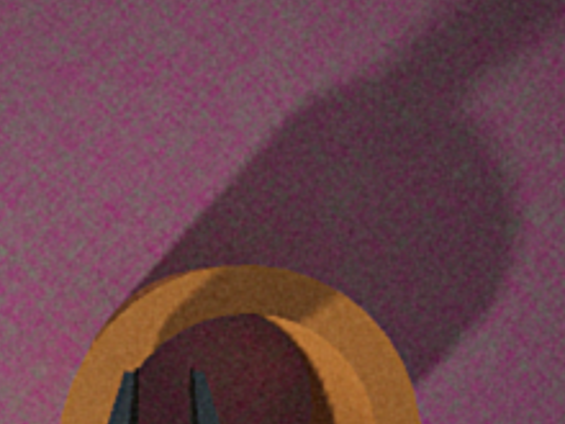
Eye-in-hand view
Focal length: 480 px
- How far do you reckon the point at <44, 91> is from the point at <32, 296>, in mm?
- Close to 75 mm.
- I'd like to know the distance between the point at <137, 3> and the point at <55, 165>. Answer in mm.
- Close to 67 mm.
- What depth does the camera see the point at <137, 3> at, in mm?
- I'd say 182 mm.
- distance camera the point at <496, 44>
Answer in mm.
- Its depth is about 229 mm.
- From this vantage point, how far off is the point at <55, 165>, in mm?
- It's about 163 mm away.
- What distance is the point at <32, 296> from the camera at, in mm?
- I'd estimate 154 mm.
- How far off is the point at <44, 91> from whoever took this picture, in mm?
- Approximately 166 mm.
